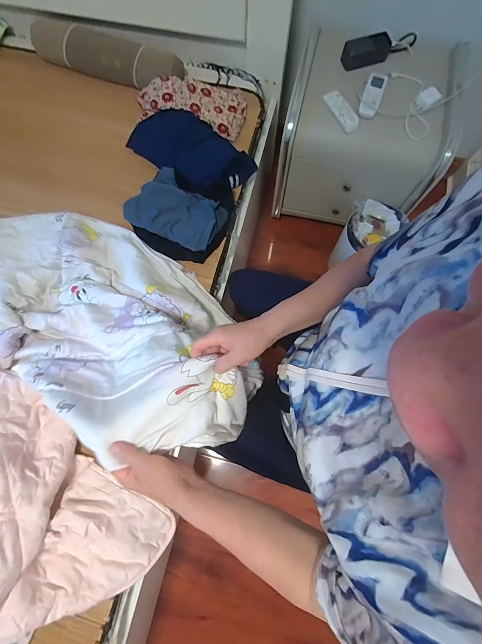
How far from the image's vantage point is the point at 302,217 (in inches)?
50.04

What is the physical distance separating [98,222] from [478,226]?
866 millimetres

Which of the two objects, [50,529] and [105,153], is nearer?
[50,529]

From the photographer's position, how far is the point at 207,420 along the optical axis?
43.1cm

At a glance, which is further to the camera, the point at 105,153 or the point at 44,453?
the point at 105,153

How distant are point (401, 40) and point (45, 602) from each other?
165.8 centimetres

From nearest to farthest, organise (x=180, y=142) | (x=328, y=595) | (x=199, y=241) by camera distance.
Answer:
(x=328, y=595), (x=199, y=241), (x=180, y=142)

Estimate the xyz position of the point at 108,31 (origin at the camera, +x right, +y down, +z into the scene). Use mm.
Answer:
(-415, -906, 929)

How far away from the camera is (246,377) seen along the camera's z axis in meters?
0.507

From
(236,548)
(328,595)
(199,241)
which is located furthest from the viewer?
(199,241)

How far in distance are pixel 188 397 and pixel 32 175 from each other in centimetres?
91.2

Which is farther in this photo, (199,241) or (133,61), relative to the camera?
(133,61)

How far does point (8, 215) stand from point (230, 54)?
2.803ft

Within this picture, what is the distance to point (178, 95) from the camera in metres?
0.881

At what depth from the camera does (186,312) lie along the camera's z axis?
2.296 ft

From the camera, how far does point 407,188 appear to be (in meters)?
1.009

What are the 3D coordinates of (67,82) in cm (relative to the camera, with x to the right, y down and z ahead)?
(-57.5, -79.4, 98.5)

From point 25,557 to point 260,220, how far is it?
1269mm

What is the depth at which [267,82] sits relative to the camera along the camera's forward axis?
1.010 meters

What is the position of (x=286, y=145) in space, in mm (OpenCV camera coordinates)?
(145, -567, 960)

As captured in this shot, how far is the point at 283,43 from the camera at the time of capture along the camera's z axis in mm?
916

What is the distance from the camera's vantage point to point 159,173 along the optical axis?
2.747 feet

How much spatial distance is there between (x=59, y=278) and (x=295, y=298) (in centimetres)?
67.0
